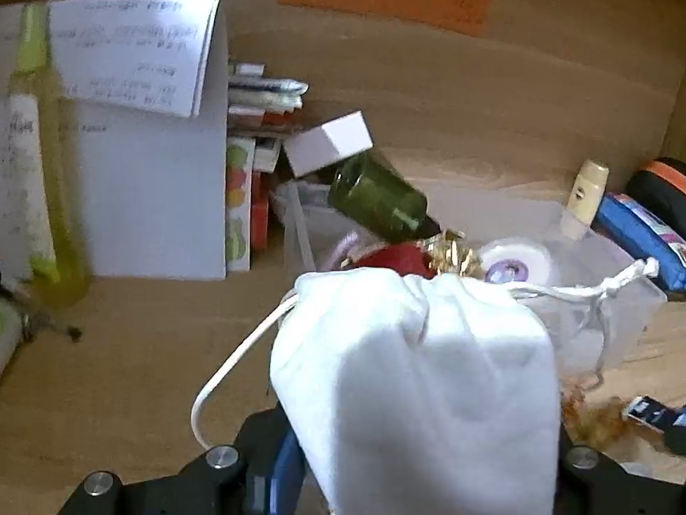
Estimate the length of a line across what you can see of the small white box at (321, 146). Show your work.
Actual size ≈ 7.2 cm
Edge pixels: (287, 160), (367, 128)
Size in the image = √((367 − 287)² + (160 − 128)²) = 86 px
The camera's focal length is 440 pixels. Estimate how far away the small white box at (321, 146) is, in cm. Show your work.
Depth = focal length × actual size ÷ size in the image = 440 × 7.2 ÷ 86 = 36.8 cm
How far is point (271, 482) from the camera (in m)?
0.069
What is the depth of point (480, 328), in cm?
8.1
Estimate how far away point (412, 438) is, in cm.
7.1
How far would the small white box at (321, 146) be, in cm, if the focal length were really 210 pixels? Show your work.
Depth = focal length × actual size ÷ size in the image = 210 × 7.2 ÷ 86 = 17.6 cm
